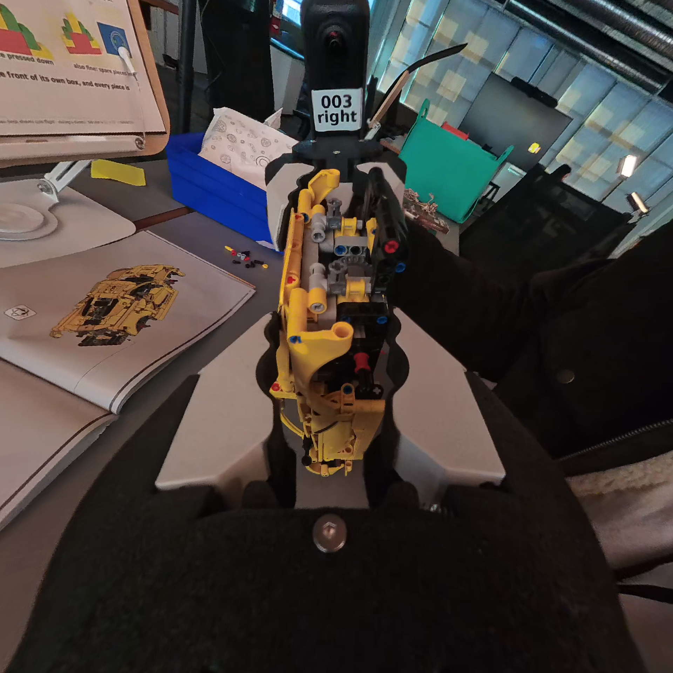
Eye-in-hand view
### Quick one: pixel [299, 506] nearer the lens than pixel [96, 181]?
yes

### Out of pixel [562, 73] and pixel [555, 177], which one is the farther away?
pixel [562, 73]

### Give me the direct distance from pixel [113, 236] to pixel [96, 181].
16.7 cm

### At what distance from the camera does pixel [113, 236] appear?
40.6 cm

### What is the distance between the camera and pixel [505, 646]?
3.8 cm

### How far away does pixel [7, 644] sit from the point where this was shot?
16.3 cm

